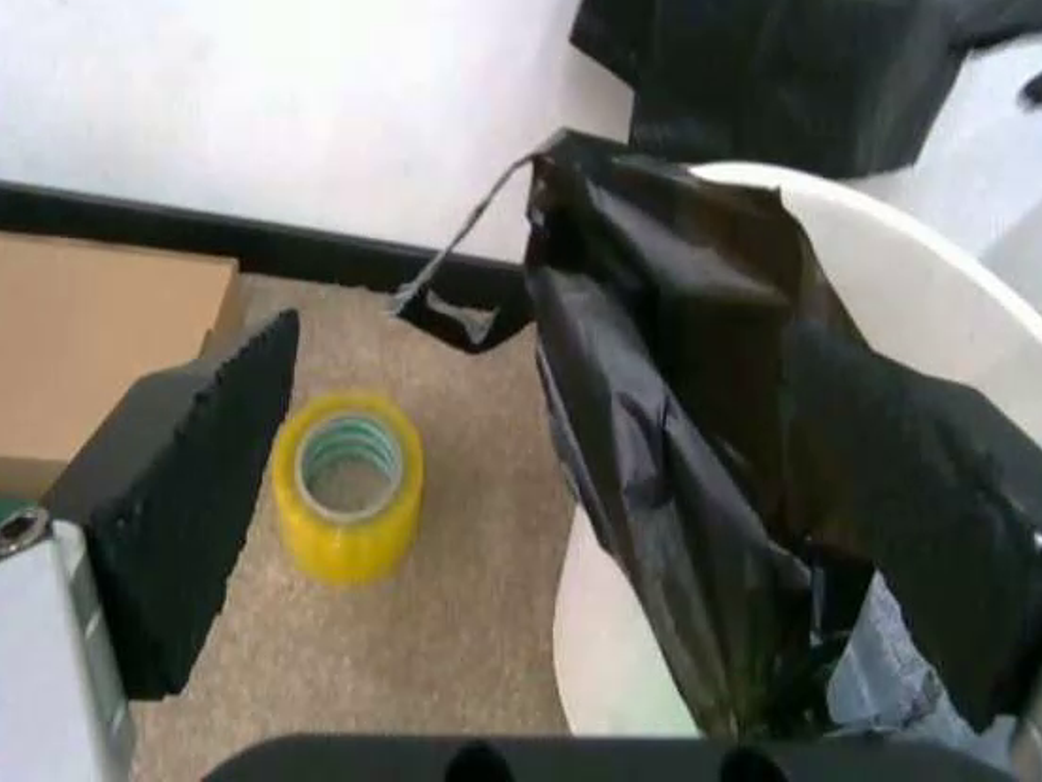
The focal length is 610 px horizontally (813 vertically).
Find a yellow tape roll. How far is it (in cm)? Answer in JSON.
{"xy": [342, 546], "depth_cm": 46.1}
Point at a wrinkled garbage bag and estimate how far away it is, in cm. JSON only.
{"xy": [669, 348], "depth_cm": 26.4}
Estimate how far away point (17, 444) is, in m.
0.429
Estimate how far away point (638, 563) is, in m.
0.239
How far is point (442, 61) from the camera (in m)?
0.504
